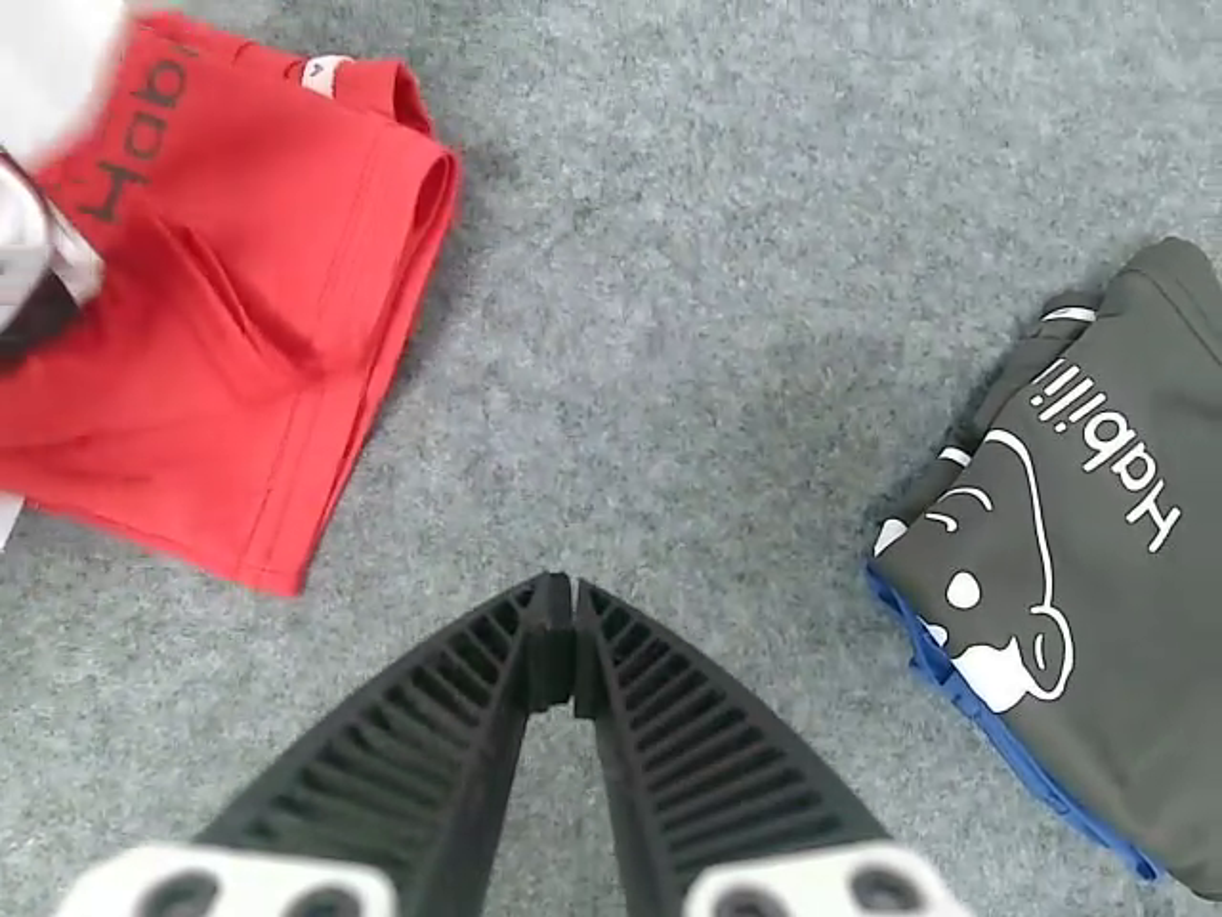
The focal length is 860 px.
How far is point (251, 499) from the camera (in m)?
0.254
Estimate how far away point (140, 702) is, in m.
0.252
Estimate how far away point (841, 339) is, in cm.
30.5
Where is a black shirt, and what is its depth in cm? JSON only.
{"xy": [1089, 554], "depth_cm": 27.6}
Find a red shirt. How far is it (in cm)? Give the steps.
Position in the image: (212, 365)
Endpoints: (116, 532), (295, 56)
Span in pixels = sqrt((295 - 116)^2 + (532 - 56)^2) = 509 px
True span ≈ 14.8 cm
Distance from the camera = focal length * true span / span in pixels = 860 * 14.8 / 509 = 25.0 cm
